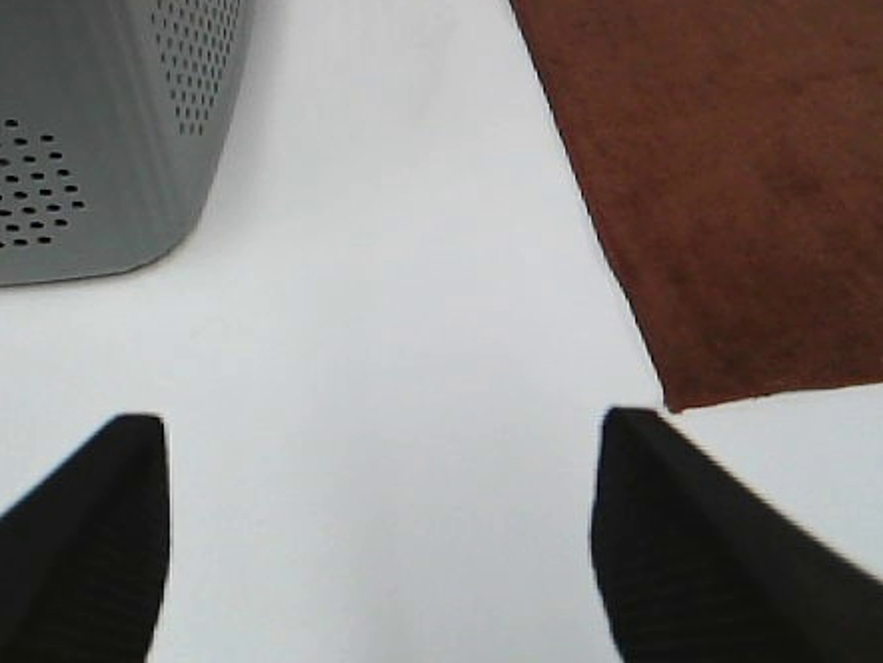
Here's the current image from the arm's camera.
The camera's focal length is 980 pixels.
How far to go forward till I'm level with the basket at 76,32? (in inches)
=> About 10.2 inches.
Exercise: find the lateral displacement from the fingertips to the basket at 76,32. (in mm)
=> 105 millimetres to the left.
